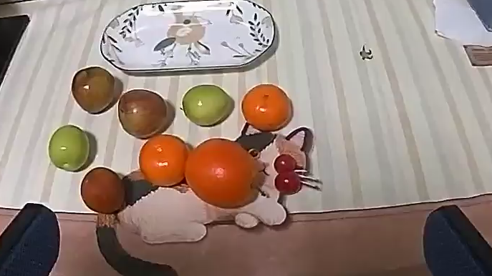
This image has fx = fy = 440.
Query: distance camera the probably oval plate
Give it in mm. Number only.
Result: 716
Query: Please, the length of the probably oval plate? Give it in mm. Number only.
Result: 282
